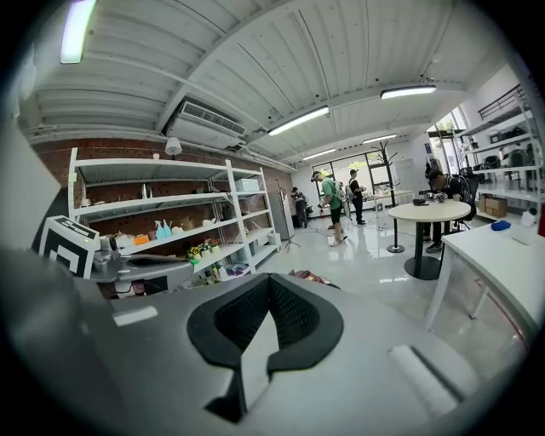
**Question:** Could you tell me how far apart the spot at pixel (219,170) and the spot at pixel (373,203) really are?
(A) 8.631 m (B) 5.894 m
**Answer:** B

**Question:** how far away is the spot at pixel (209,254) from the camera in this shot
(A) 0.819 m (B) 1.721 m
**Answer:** B

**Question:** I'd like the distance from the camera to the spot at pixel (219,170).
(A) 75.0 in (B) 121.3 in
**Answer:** A

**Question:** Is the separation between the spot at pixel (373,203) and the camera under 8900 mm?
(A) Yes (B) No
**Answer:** A

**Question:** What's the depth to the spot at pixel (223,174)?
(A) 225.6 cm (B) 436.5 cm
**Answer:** A

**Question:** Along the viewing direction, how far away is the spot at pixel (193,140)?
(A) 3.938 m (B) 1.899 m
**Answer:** B

